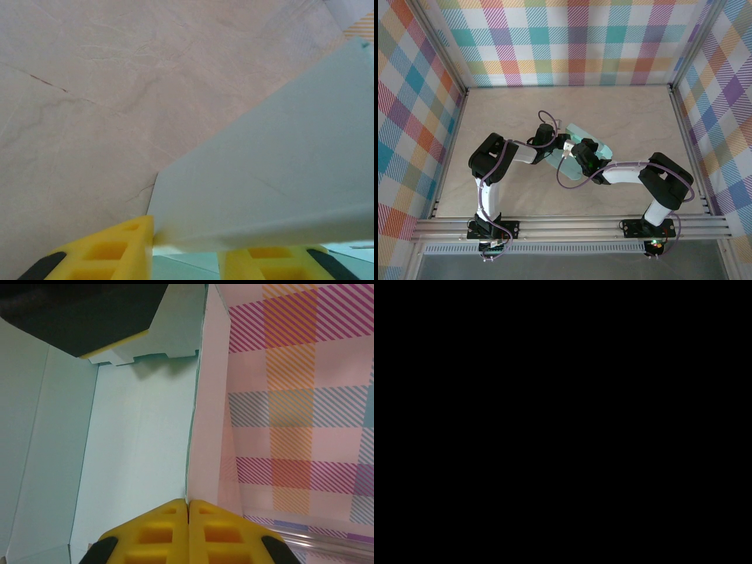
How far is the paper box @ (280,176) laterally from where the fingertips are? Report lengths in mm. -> 22 right
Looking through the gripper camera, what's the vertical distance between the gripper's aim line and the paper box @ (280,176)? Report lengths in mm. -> 41 up
